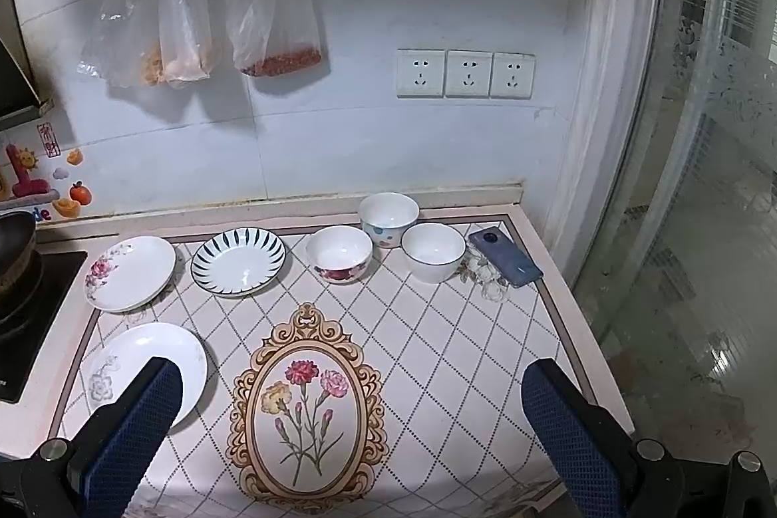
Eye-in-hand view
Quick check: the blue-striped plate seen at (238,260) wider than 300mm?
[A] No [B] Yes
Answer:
[A] No
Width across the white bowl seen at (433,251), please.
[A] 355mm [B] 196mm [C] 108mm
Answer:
[C] 108mm
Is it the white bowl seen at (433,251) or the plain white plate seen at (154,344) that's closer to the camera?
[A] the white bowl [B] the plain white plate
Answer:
[B] the plain white plate
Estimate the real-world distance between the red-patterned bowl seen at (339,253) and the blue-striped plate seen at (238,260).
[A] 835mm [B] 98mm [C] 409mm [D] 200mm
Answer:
[D] 200mm
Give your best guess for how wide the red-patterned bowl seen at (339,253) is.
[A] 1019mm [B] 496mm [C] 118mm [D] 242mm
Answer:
[C] 118mm
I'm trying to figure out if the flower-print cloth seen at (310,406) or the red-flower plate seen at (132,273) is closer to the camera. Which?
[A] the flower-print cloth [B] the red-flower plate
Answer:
[A] the flower-print cloth
